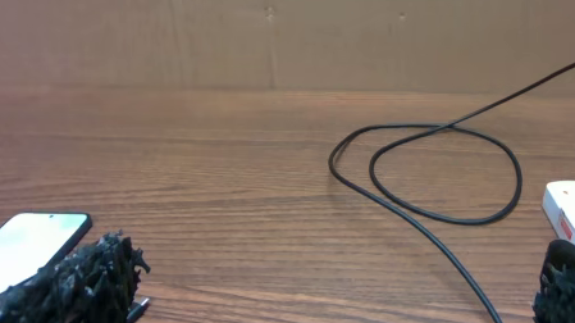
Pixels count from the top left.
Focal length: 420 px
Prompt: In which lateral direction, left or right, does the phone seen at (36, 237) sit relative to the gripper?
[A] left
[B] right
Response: A

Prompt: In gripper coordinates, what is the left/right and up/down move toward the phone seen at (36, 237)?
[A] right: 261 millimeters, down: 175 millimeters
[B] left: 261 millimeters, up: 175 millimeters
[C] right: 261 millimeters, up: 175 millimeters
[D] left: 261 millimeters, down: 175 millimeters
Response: D

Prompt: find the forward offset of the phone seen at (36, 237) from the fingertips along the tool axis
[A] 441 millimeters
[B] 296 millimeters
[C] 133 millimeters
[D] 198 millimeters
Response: D

